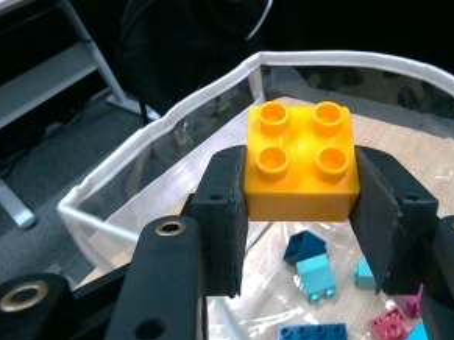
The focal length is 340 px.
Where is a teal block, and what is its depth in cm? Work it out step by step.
Location: (314, 269)
Edges: (311, 257), (322, 296)
Size in the image = sqrt((322 - 311)^2 + (296 - 257)^2) = 41 px
Physical size: about 4.0 cm
Depth = focal length * physical size / size in the image = 340 * 4.0 / 41 = 33.2 cm
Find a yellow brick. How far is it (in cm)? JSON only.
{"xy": [300, 164], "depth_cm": 10.6}
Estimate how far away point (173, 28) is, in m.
0.943
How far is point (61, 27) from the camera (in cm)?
170.0
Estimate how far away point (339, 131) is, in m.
0.114
